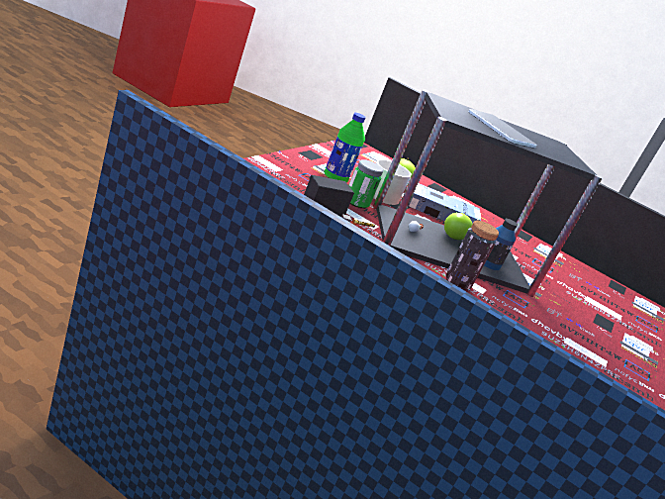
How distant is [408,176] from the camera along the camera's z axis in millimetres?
1570

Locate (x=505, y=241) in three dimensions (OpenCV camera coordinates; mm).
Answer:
(376, -18, 1398)

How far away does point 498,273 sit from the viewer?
142.2cm

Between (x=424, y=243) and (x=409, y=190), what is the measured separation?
0.589 ft

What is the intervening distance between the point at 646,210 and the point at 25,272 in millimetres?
1729

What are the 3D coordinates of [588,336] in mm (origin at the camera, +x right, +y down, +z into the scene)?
(535, 181, 1337)

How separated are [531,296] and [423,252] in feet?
0.869

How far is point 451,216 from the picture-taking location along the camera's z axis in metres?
1.486

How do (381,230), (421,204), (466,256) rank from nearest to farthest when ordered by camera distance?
1. (466,256)
2. (381,230)
3. (421,204)

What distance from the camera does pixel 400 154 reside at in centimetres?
146.7

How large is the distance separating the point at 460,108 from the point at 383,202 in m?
0.314

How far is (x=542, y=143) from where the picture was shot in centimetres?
137.7

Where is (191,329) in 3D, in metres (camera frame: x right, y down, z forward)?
(-0.246, 0.139, 1.146)

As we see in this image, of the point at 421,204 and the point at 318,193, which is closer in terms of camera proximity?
the point at 318,193

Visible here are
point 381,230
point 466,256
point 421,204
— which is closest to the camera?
point 466,256

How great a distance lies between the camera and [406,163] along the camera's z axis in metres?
1.688

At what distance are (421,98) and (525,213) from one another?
1.273 ft

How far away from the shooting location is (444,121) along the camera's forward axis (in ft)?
4.001

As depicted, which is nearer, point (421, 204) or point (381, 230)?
point (381, 230)

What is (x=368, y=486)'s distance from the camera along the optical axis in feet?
3.405

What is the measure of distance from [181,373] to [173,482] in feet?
0.803

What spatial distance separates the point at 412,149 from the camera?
2.012m
